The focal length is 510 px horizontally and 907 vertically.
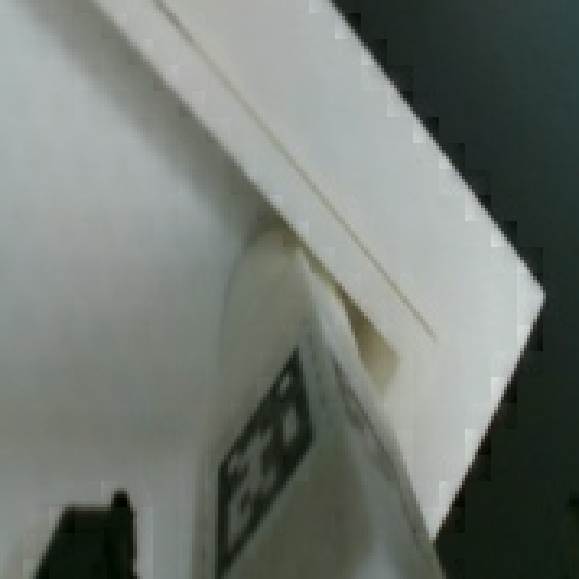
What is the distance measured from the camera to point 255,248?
0.138 m

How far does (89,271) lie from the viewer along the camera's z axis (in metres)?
0.140

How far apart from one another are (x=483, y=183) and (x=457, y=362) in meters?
0.039

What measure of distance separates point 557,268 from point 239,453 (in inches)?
4.47

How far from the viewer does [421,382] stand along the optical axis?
0.411 feet

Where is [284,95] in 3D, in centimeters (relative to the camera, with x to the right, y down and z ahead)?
(-0.1, -2.3, 10.9)

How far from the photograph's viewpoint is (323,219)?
0.377 ft

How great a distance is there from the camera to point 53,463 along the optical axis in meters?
0.150

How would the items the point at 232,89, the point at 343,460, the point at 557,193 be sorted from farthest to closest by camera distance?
the point at 557,193 > the point at 232,89 > the point at 343,460

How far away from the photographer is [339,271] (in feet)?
0.386

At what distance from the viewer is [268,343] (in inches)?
3.55

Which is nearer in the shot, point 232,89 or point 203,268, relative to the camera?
point 232,89

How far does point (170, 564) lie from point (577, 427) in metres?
0.133

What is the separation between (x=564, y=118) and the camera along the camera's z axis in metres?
0.146

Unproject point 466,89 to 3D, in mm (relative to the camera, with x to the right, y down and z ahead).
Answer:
(50, -32, 142)

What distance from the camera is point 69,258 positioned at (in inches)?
5.47

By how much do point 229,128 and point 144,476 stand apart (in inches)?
2.88

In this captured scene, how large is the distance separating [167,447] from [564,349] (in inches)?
4.90

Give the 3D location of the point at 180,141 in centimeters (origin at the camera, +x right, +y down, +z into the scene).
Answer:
(-2.8, -2.2, 13.6)

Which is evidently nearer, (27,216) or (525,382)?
(27,216)

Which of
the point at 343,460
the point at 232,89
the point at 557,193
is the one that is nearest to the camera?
the point at 343,460

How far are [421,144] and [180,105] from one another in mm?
62

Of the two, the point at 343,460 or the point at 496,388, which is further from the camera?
the point at 496,388
